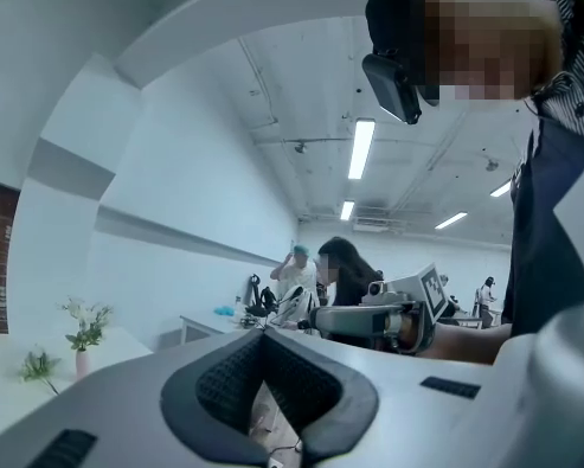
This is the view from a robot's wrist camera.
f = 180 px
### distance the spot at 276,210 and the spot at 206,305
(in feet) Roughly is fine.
7 ft

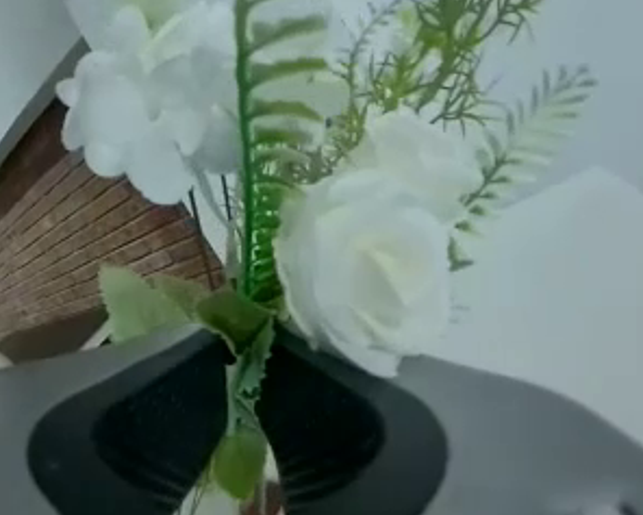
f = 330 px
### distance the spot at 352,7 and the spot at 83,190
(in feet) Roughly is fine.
3 ft

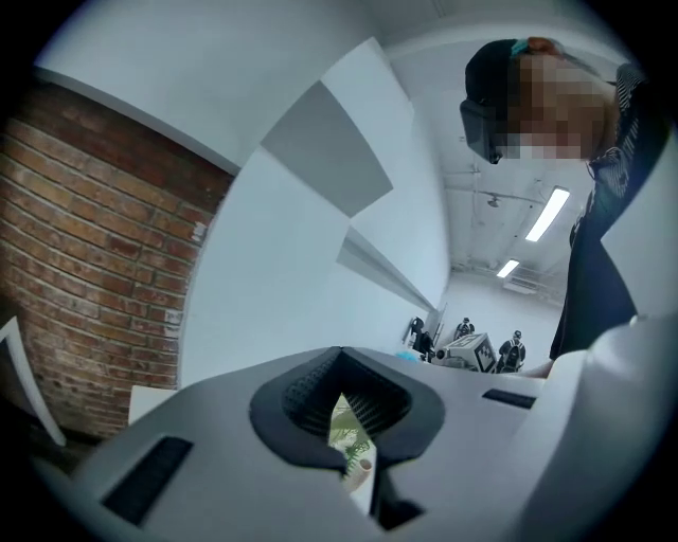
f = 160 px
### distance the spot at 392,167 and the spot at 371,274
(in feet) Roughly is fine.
3 ft

